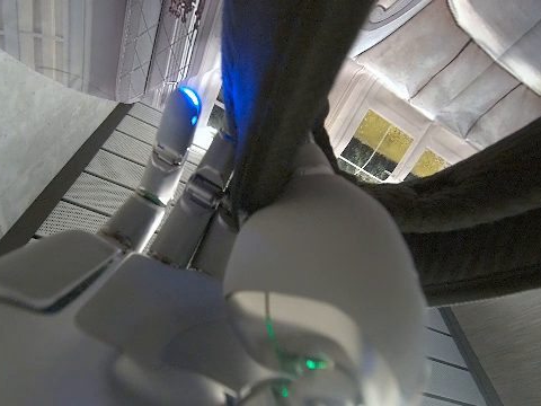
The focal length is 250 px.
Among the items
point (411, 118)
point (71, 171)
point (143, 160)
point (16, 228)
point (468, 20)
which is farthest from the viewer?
point (143, 160)

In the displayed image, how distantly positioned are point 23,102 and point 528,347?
2.68 meters

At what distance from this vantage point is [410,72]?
63.9 cm

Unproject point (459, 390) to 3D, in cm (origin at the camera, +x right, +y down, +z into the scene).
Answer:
(112.0, 105.0, 165.8)

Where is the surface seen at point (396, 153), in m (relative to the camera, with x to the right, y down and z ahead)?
(0.330, -0.121, 0.727)

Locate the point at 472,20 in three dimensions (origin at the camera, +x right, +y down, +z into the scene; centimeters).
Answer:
(39.9, -33.7, 57.0)

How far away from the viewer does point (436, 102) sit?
2.282 ft

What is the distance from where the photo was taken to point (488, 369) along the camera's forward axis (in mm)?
1771

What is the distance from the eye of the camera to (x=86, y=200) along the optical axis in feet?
3.49

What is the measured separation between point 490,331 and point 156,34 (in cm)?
238.0

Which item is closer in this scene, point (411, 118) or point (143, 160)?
point (411, 118)

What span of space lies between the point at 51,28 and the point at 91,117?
2.963ft

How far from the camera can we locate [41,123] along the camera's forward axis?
0.82 m

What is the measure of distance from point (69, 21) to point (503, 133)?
109.7cm

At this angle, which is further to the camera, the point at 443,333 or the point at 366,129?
the point at 443,333

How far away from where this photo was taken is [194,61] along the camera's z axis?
0.53 m

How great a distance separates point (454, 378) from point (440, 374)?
121mm

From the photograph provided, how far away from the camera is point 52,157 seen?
96.6 centimetres

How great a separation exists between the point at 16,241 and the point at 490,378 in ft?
8.67

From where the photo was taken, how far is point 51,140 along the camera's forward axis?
91.6 cm

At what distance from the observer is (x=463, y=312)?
1.98 meters

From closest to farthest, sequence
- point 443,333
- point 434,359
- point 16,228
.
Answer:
point 16,228
point 434,359
point 443,333

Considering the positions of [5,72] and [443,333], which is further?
[443,333]
